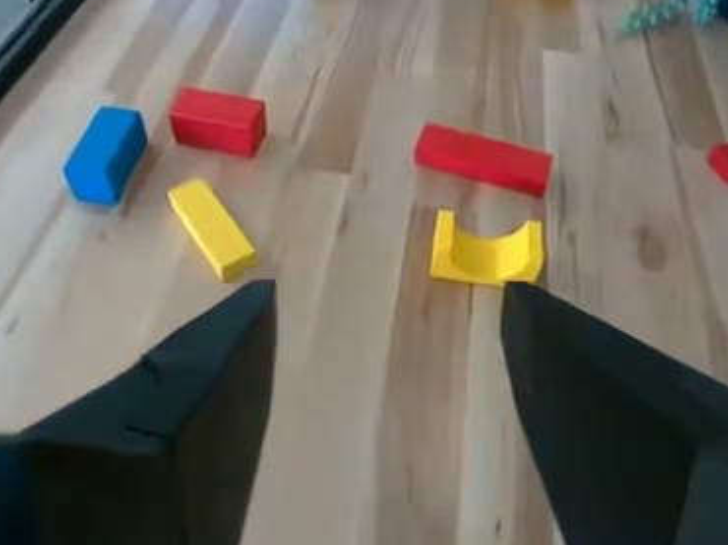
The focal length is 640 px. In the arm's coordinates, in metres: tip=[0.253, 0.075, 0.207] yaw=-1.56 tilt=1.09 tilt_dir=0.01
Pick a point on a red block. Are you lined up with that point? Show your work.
Red block: at (217, 121)
Where the gripper would land if lowered vertically: below the image
Gap right in the image ≈ -0.098 m
Gap up in the image ≈ 0.274 m
Image right, in the arm's axes = (cos(yaw), sin(yaw)) = (cos(-1.56), sin(-1.56)) = (0.011, -1.000)
Image up, in the arm's axes = (-sin(yaw), cos(yaw)) = (1.000, 0.011)
Move = gap right · image right + gap up · image up = -0.098 · (0.011, -1.000) + 0.274 · (1.000, 0.011) = (0.273, 0.101) m
Target = tip + move = (0.253, 0.075) + (0.273, 0.101) = (0.526, 0.176) m
Length of the move = √(0.273² + 0.101²) = 0.291 m
Lined up (within 0.02 m)? 0.291 ≥ 0.02, so no
